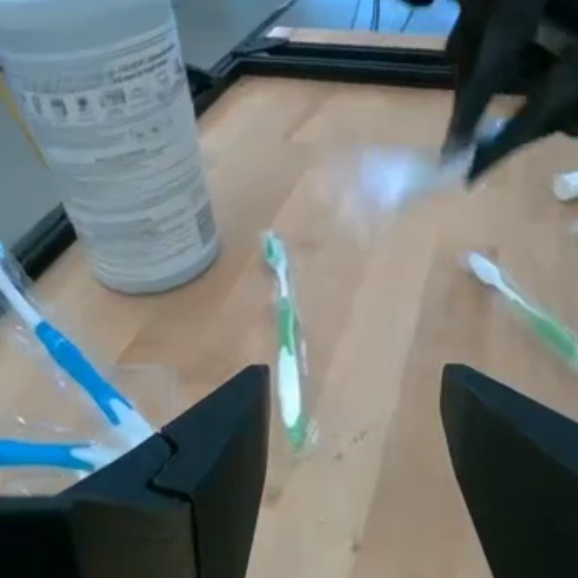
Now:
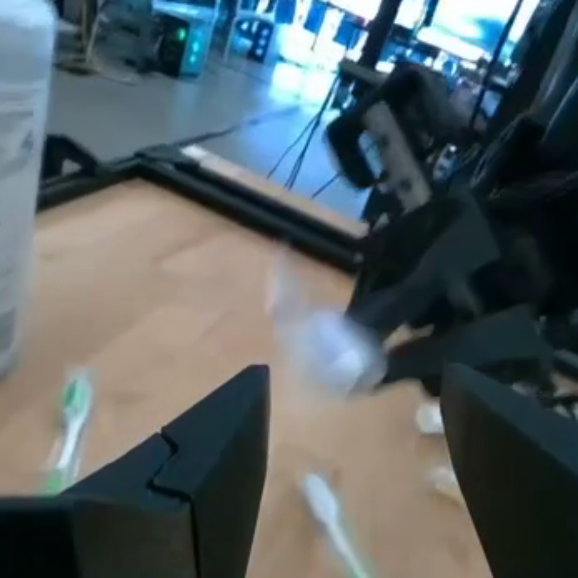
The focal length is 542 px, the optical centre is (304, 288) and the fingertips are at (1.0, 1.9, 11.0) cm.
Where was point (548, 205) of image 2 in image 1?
out of view
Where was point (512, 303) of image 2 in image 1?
out of view
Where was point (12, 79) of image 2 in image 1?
[154, 22]
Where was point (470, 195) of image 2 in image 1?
out of view
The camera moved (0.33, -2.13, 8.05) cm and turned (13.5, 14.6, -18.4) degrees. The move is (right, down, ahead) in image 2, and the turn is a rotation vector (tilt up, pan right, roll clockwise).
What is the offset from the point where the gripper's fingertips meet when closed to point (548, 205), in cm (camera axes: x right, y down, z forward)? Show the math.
In image 1: out of view, so can't triangulate
Depth by eye ~ 21.0 cm
Right of the camera = (x - centre x) * depth / focal length = (548 - 304) * 21.0 / 542 = 9.5 cm
Down from the camera = (y - centre y) * depth / focal length = (205 - 288) * 21.0 / 542 = -3.2 cm
From the fingertips = (right, down, depth) - fingertips = (9.5, -3.2, 21.0) - (1.0, 1.9, 11.0) = (8.5, -5.1, 10.0) cm
Would the fingertips close on that exact spot? no
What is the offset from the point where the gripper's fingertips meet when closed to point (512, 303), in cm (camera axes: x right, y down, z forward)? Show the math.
In image 1: out of view, so can't triangulate
Depth by eye ~ 21.6 cm
Right of the camera = (x - centre x) * depth / focal length = (512 - 304) * 21.6 / 542 = 8.3 cm
Down from the camera = (y - centre y) * depth / focal length = (303 - 288) * 21.6 / 542 = 0.6 cm
From the fingertips = (right, down, depth) - fingertips = (8.3, 0.6, 21.6) - (1.0, 1.9, 11.0) = (7.3, -1.3, 10.6) cm
Would the fingertips close on that exact spot? no
